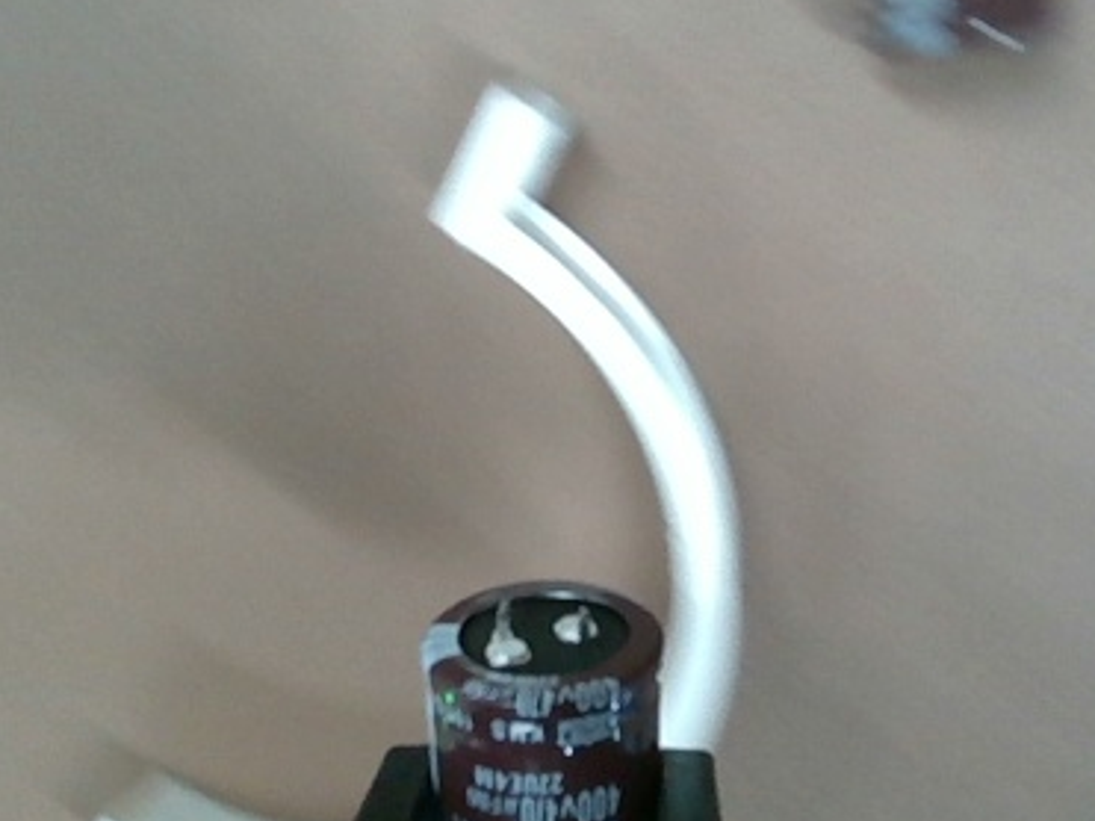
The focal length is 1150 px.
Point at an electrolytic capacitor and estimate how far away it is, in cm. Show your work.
Pixel: (538, 668)
Opposite edges: (438, 789), (659, 789)
Span in the image = 659 - 438 = 221 px
Real span ≈ 2.8 cm
Depth = focal length · real span / span in the image = 1150 · 2.8 / 221 = 14.6 cm
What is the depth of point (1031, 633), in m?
0.23
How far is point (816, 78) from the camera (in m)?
0.20
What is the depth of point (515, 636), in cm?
14.4
